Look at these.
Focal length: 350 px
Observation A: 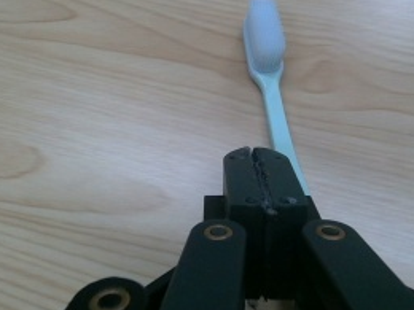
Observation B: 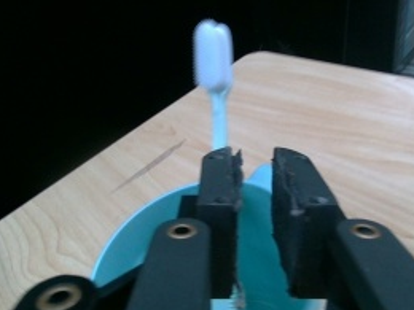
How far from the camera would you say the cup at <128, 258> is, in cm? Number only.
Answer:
15.3
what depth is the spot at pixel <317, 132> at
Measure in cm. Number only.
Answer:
31.8
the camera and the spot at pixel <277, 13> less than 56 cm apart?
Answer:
No
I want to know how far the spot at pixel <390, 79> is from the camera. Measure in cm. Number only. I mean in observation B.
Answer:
35.0
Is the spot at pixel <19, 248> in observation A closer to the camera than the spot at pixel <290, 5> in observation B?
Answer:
Yes
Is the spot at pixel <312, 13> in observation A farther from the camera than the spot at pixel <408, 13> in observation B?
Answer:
No
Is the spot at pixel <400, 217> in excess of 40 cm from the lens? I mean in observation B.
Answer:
No
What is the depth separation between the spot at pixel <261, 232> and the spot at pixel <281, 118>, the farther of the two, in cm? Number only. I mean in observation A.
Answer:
3.9
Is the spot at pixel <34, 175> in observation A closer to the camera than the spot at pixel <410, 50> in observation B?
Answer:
Yes
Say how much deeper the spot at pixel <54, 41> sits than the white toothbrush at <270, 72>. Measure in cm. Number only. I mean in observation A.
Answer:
2.3
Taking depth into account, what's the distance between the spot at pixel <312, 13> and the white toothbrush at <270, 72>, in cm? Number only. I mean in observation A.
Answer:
3.3
